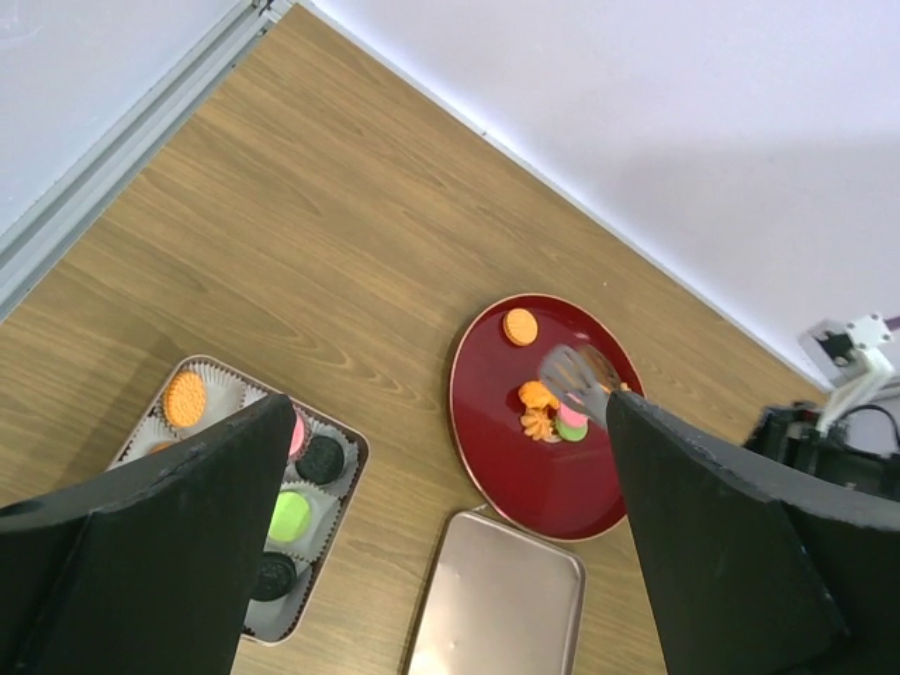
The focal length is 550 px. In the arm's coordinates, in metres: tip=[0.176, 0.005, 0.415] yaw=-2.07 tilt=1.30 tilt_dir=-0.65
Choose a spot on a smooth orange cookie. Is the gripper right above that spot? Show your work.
Smooth orange cookie: at (186, 394)
Going straight down, the gripper lands at: (245, 515)
Offset right in the image ≈ -0.065 m
Offset up in the image ≈ 0.093 m
Image right, in the arm's axes = (cos(yaw), sin(yaw)) = (cos(-2.07), sin(-2.07)) = (-0.479, -0.878)
Image up, in the arm's axes = (-sin(yaw), cos(yaw)) = (0.878, -0.479)
Move = offset right × image right + offset up × image up = -0.065 × (-0.479, -0.878) + 0.093 × (0.878, -0.479) = (0.113, 0.013) m
Goal = tip + move = (0.176, 0.005) + (0.113, 0.013) = (0.289, 0.018) m
Distance to move = √(0.113² + 0.013²) = 0.114 m
Lined up (within 0.02 m)? 0.114 ≥ 0.02, so no
